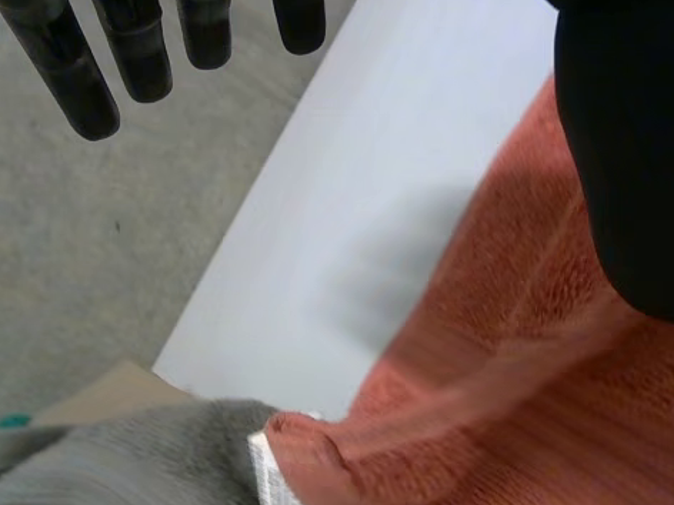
1. Pixel (389, 177) — depth?
32.9 centimetres
2. Report the depth value at pixel (230, 337).
41.5 centimetres
3. What depth would a depth sensor at the camera report for pixel (332, 70)?
55.3 centimetres
